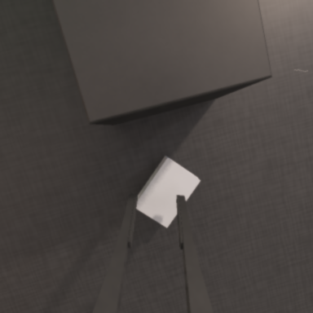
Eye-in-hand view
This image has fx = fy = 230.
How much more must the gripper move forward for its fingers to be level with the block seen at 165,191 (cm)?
Roughly 1.2 centimetres.
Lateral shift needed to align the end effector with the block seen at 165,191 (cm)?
0.6 centimetres right.
